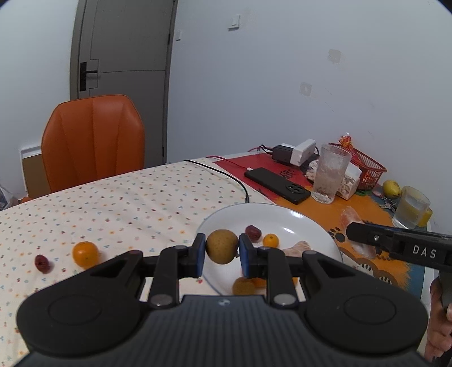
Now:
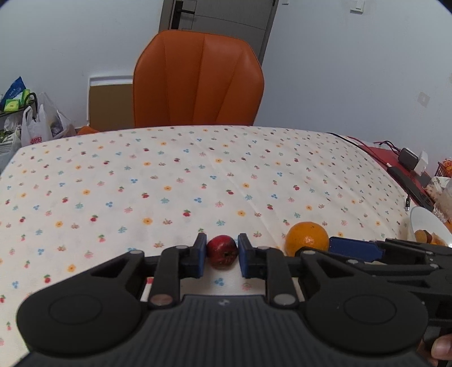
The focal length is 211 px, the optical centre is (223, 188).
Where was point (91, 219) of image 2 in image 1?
[2, 255]
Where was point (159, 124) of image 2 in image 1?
[70, 186]
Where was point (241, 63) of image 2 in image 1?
[123, 117]
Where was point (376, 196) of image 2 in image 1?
[202, 205]
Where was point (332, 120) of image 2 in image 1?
[230, 140]
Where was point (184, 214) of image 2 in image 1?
[39, 246]
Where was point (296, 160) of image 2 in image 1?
[123, 197]
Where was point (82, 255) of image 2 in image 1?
out of view
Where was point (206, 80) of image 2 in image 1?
[99, 139]
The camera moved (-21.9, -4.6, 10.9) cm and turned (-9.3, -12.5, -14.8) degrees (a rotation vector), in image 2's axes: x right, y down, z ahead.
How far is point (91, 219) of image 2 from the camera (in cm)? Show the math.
Match in image 1: (2, 255)
Lens distortion: too large to triangulate
Estimated depth ~ 16.5 cm
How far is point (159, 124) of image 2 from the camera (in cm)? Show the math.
Match in image 1: (70, 186)
Lens distortion: too large to triangulate
Estimated depth ~ 74.6 cm
